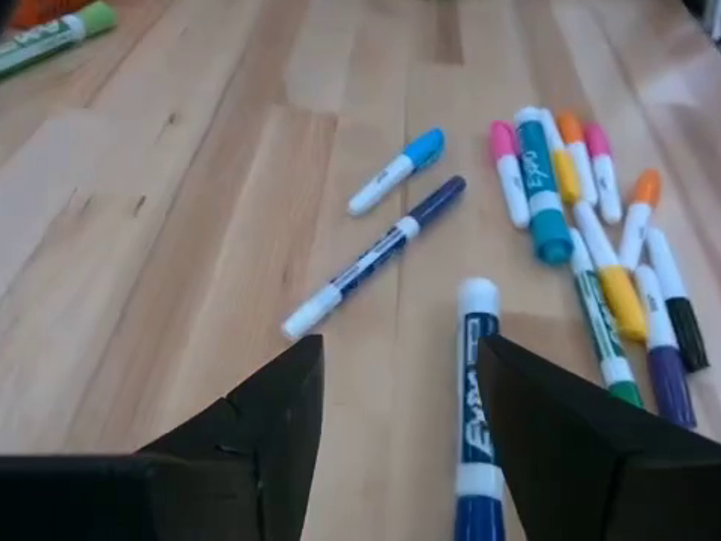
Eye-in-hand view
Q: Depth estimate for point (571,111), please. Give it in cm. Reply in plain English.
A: It's 34.4 centimetres away.
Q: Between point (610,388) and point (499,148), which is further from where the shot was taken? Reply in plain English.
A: point (499,148)
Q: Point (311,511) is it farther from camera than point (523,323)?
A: Nope
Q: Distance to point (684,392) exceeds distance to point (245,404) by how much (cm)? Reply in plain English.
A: I'd say 12.6 centimetres.
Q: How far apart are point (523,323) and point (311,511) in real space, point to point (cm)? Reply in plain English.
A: About 12.4 centimetres, straight-line.
